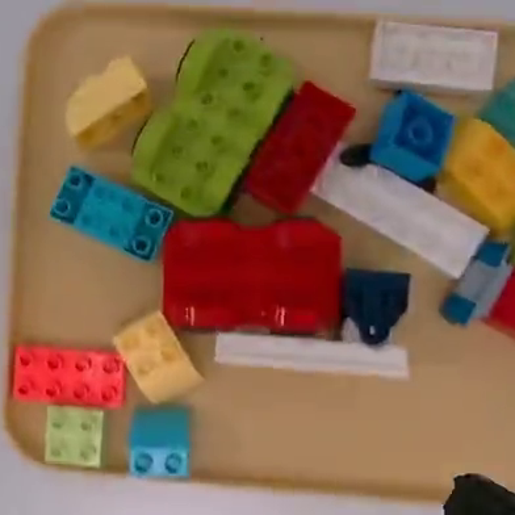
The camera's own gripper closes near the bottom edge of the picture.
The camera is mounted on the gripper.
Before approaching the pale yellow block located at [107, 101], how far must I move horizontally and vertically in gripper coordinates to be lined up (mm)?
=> To line the gripper up with the pale yellow block located at [107, 101] in its own frame, it should move 50 millimetres to the left and 58 millimetres up.
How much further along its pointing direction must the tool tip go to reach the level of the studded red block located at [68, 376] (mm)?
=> About 180 millimetres.
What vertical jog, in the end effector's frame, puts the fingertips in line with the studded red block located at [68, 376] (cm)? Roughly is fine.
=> The up/down move of the end effector in its own frame that lines it up with the studded red block located at [68, 376] is 9 centimetres down.
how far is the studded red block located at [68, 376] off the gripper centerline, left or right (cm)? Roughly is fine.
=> Looks like 8 centimetres to the left.
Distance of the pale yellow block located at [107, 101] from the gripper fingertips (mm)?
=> It measures 235 millimetres.
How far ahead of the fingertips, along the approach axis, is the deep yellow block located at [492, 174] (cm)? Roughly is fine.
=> Approximately 21 centimetres.
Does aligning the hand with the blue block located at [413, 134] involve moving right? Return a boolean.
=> true
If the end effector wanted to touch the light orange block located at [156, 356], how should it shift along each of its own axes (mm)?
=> Shift 25 millimetres to the left, 71 millimetres down and 178 millimetres forward.
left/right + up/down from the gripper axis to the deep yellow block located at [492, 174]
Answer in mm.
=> The alignment correction needed for the deep yellow block located at [492, 174] in the end effector's frame is 154 millimetres to the right and 23 millimetres up.
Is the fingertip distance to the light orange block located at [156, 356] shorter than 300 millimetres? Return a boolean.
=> true
